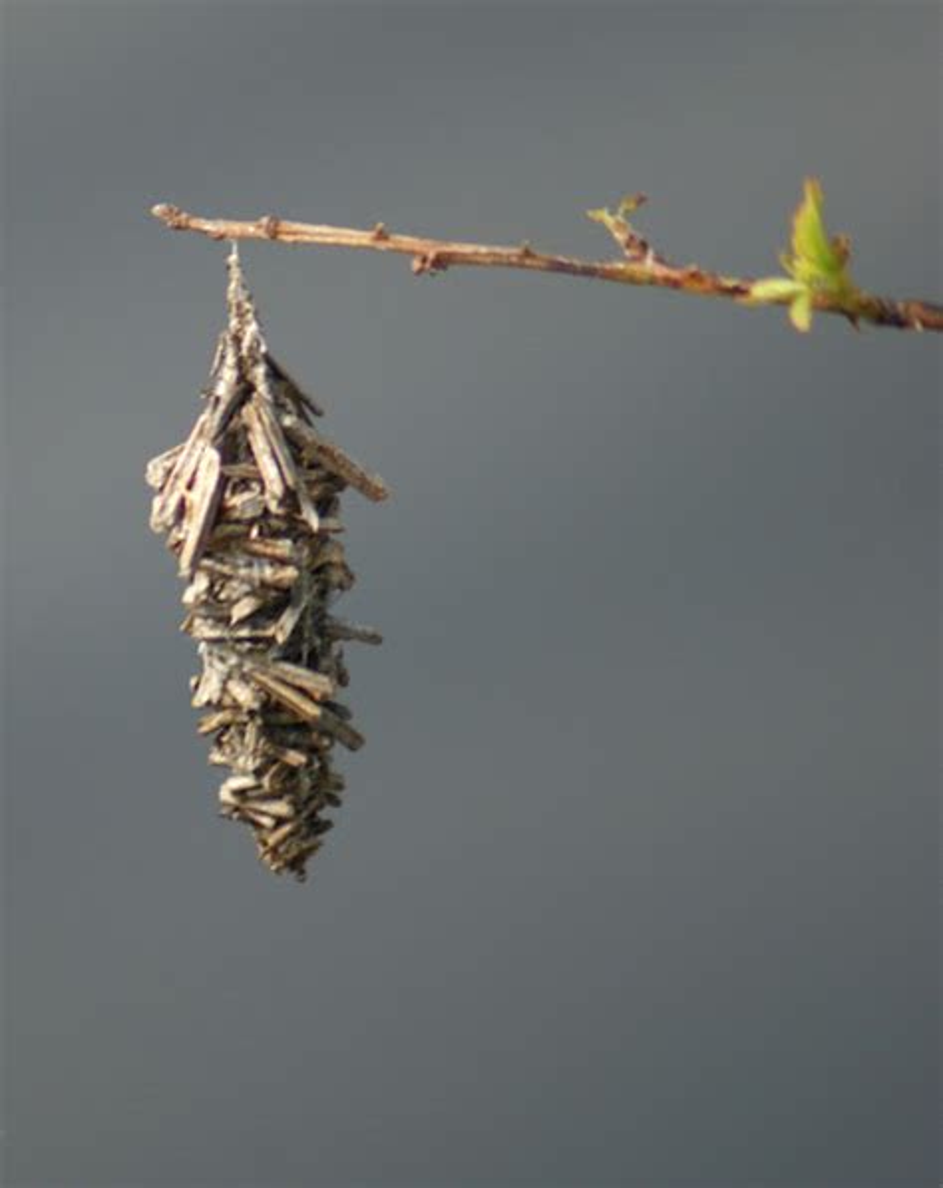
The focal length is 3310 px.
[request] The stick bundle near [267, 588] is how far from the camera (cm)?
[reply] 22.8 centimetres.
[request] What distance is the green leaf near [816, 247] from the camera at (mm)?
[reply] 204 millimetres.
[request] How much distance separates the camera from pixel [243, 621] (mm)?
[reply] 228 millimetres.
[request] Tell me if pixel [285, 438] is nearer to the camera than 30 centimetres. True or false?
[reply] True.
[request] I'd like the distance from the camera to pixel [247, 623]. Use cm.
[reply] 22.8 centimetres.
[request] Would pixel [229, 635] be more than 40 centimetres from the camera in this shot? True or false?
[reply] False.
